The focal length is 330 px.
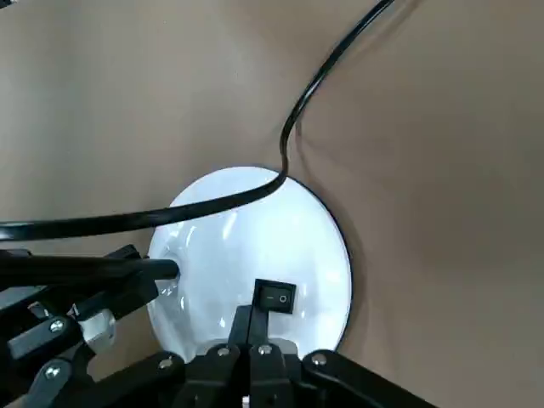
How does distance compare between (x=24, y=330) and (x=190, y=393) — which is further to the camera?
(x=24, y=330)

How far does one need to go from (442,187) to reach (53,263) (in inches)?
7.53

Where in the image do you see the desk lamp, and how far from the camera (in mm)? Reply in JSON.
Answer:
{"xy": [246, 229], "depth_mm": 202}

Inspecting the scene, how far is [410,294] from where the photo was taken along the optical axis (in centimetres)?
17.2

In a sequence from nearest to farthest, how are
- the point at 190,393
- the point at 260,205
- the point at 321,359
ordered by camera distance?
the point at 190,393 → the point at 321,359 → the point at 260,205

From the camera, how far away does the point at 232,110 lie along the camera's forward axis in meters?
0.224

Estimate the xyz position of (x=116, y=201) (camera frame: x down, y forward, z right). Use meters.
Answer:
(-0.003, 0.252, -0.121)

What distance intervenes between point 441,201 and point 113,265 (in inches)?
6.81

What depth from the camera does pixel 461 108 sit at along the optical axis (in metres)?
0.173

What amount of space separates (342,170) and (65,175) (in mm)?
232

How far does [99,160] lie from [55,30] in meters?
0.148

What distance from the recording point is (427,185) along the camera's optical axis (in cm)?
17.5

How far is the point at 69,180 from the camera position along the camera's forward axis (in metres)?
0.274

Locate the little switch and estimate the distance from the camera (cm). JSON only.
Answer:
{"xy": [276, 297], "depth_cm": 18.4}

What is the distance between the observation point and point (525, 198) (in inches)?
6.24

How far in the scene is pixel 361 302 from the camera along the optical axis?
0.590 ft

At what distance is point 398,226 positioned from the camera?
0.584 ft

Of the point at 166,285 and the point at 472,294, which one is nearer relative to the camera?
the point at 472,294

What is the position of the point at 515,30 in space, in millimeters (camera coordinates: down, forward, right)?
(-90, 169, 125)
